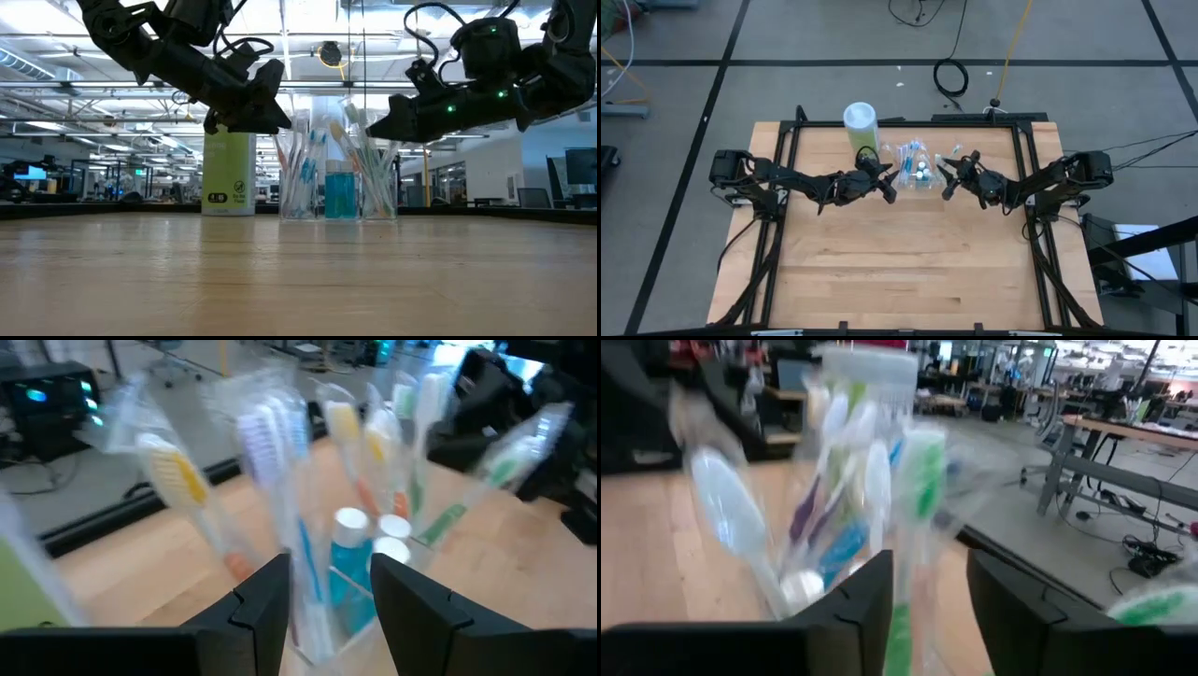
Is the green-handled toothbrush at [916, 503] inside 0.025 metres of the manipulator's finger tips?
no
